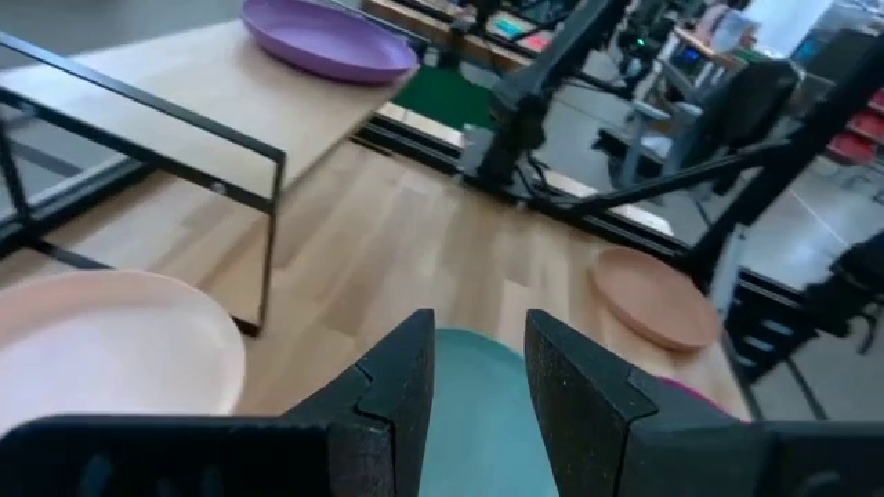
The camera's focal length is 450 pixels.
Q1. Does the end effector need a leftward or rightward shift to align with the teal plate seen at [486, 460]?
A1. right

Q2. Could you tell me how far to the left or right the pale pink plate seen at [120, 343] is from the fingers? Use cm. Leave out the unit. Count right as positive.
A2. -25.3

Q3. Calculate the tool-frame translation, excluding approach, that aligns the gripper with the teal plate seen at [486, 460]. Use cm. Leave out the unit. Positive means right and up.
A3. 2.3, -22.3

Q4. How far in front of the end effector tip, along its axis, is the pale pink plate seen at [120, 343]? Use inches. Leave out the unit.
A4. 7.5

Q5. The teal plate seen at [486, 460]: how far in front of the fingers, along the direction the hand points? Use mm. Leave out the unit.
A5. 182

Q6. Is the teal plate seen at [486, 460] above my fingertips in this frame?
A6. no

